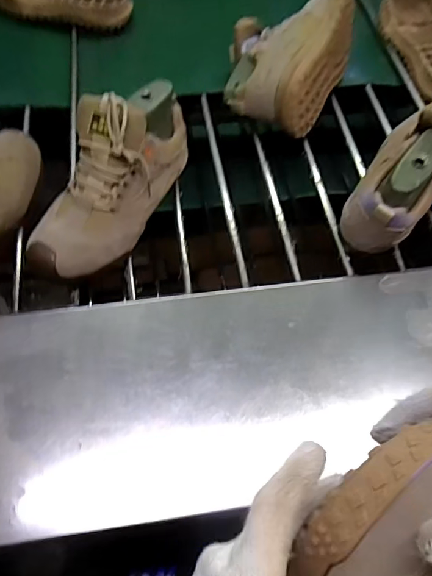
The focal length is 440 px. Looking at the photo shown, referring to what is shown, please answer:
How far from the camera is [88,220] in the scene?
1.713 feet

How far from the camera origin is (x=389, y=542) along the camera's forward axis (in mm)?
233

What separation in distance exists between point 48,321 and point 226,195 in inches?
12.37

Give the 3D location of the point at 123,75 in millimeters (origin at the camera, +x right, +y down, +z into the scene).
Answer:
(-161, -355, 788)

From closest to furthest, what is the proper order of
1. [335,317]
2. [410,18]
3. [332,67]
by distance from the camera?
[335,317] < [332,67] < [410,18]

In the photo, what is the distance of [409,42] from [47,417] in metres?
0.858

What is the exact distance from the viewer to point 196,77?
2.637ft

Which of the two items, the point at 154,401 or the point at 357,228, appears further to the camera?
the point at 357,228

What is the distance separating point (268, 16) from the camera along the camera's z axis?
0.895 meters

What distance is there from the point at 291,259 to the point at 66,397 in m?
0.338

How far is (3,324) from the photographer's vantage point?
46.2 cm

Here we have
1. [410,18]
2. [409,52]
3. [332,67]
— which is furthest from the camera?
[410,18]

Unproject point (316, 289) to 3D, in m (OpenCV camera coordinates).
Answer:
(0.117, 0.006, 0.526)

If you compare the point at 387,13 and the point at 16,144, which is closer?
the point at 16,144

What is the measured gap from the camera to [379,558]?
0.231m

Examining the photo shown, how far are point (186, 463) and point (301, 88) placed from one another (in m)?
0.534

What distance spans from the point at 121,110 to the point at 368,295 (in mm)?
352

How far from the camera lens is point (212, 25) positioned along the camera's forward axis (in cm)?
88.2

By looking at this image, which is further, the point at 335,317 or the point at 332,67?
the point at 332,67

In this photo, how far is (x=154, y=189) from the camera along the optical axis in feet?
1.885

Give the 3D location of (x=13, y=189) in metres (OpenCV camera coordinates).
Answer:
(-0.261, -0.123, 0.564)

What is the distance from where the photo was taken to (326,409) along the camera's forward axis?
44.5cm

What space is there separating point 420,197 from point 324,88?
27.0 cm
